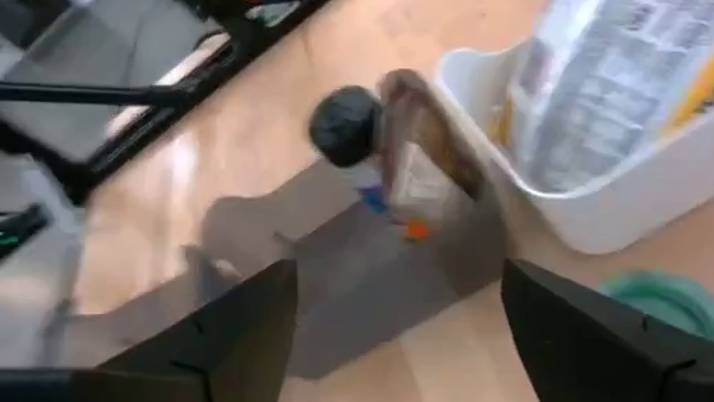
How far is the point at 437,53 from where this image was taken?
0.433 m

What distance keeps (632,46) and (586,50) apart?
2.1 centimetres

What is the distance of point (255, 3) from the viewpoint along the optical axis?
63.3 cm

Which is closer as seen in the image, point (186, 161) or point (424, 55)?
point (424, 55)

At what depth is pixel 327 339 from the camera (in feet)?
1.020

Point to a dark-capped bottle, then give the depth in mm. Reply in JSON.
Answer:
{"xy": [346, 123], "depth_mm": 252}

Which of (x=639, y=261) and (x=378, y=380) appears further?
(x=378, y=380)

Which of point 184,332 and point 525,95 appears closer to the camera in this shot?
point 184,332

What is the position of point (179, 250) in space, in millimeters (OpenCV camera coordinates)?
(-198, 55, 499)

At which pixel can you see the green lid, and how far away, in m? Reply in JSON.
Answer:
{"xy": [654, 300], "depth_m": 0.137}

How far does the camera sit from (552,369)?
0.277 feet

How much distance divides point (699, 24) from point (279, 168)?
369mm

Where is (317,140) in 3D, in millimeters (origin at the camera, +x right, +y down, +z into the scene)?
(-23, -35, 259)

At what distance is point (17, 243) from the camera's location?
2.535 ft

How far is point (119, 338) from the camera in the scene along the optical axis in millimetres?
472

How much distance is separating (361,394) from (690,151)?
226 millimetres

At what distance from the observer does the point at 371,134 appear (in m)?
0.249

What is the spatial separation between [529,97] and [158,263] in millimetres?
429

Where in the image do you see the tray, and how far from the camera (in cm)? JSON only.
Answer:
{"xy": [604, 218], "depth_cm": 21.4}

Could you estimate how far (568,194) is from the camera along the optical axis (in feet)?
0.643
